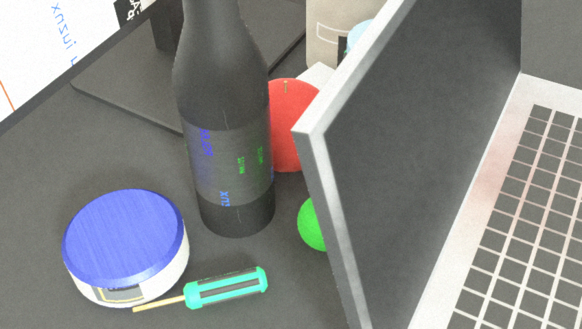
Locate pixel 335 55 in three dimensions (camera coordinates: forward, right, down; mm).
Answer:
(543, 40, -97)

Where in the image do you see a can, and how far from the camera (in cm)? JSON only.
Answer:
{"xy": [126, 247], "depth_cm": 41.5}

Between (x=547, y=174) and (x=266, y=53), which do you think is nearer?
(x=547, y=174)

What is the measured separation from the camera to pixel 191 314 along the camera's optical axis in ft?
1.375

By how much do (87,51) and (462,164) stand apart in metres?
0.298

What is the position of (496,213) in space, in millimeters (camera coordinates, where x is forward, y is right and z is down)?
(456, 154, 37)

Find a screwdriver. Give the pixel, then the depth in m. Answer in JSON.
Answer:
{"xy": [218, 289], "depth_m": 0.411}

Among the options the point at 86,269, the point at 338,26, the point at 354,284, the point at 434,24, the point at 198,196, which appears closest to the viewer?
the point at 354,284

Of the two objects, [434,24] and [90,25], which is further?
[90,25]

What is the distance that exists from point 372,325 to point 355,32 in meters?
0.239

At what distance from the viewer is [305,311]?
419 mm

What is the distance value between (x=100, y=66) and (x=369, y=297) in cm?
38.8

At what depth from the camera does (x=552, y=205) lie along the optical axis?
46.1 centimetres

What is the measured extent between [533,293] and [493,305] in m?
0.031

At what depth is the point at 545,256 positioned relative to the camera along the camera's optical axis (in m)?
0.431

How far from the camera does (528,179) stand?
480mm

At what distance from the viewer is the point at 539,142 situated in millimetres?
505

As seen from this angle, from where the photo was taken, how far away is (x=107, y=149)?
1.726ft

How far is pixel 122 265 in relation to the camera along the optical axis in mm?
405
